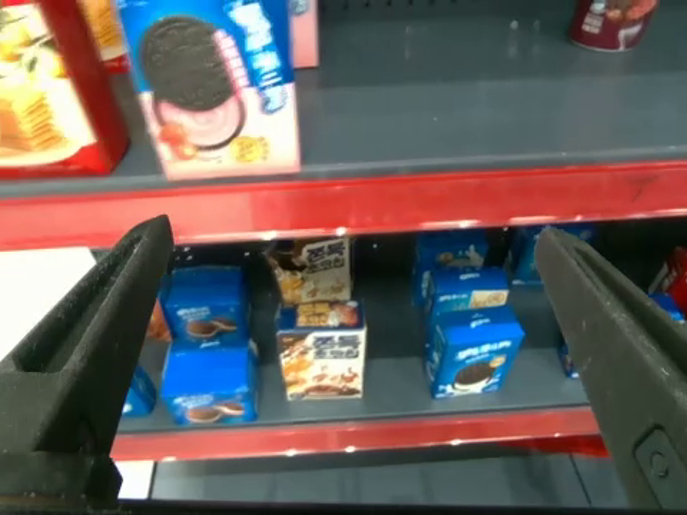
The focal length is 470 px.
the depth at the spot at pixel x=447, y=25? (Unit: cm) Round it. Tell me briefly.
The depth of the spot at pixel x=447, y=25 is 49 centimeters.
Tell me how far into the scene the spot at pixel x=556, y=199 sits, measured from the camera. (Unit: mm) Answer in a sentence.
In this image, the depth of the spot at pixel x=556, y=199 is roughly 345 millimeters.
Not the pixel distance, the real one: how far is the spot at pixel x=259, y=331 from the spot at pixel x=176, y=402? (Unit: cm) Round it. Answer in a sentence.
A straight line from the spot at pixel x=259, y=331 to the spot at pixel x=176, y=402 would be 17 centimeters long.
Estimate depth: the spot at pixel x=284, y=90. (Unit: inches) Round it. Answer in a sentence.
The estimated depth of the spot at pixel x=284, y=90 from the camera is 11 inches.
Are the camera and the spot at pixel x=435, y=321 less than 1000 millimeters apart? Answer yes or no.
Yes
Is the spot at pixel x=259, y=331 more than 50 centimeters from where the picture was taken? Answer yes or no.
Yes
